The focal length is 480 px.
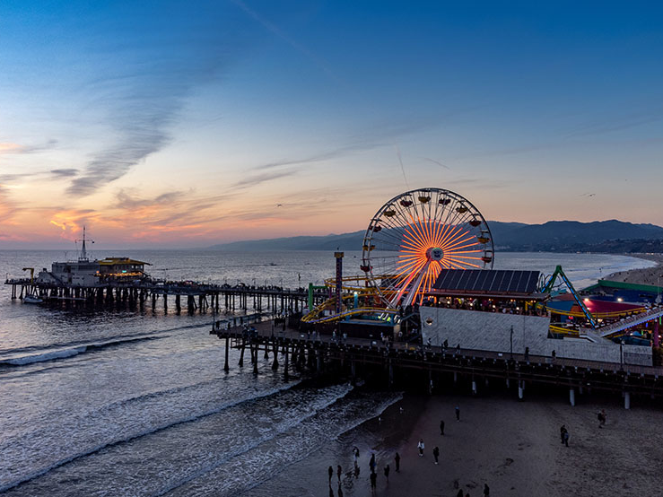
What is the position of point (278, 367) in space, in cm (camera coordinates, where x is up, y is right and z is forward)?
(-1216, -543, 4905)

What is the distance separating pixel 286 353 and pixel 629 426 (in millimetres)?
26091

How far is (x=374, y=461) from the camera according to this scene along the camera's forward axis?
25603 mm

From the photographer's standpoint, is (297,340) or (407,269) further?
(407,269)

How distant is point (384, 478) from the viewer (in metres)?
24.7

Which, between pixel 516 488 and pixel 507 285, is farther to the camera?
pixel 507 285

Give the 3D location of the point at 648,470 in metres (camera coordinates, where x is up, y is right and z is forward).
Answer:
(-11.29, 16.05, 25.07)

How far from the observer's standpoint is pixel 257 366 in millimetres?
47513

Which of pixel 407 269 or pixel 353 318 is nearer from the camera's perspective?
pixel 353 318

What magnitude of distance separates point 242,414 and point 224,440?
4480 millimetres

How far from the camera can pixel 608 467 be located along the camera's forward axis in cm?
2540

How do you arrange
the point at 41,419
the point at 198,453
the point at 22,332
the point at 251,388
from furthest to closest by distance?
the point at 22,332 > the point at 251,388 > the point at 41,419 > the point at 198,453

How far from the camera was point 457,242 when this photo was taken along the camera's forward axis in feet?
181

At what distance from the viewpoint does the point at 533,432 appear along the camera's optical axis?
29720 mm

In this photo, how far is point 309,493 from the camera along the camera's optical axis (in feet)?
78.5

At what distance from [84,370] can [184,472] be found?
87.1 feet

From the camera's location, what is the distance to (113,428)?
32643mm

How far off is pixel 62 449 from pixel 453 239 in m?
42.0

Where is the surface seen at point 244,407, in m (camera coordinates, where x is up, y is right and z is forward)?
(-12.20, -6.67, 36.69)

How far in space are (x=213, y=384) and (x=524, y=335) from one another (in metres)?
26.4

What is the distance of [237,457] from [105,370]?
2545 centimetres

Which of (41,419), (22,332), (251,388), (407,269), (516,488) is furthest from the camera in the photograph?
(22,332)

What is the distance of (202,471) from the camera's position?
2649 cm
